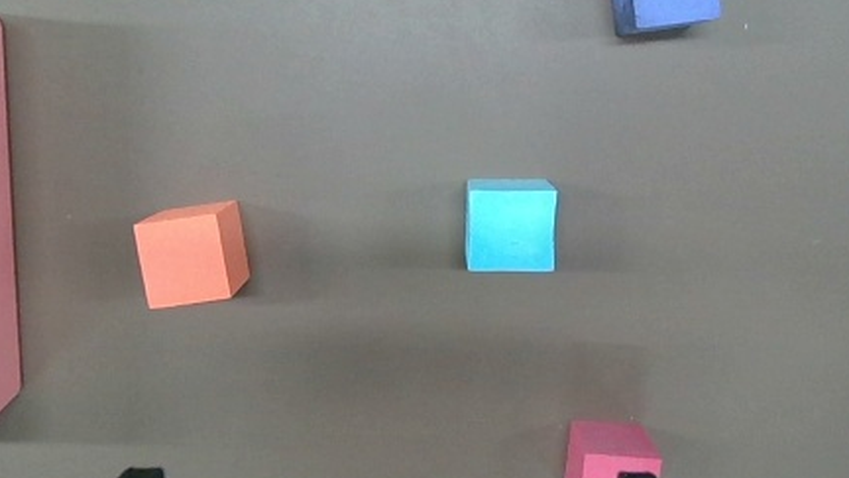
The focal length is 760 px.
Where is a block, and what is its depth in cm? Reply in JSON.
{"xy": [193, 260], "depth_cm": 53.4}
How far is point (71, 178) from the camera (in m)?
0.585
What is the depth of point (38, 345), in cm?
60.5
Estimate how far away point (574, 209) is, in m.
0.594
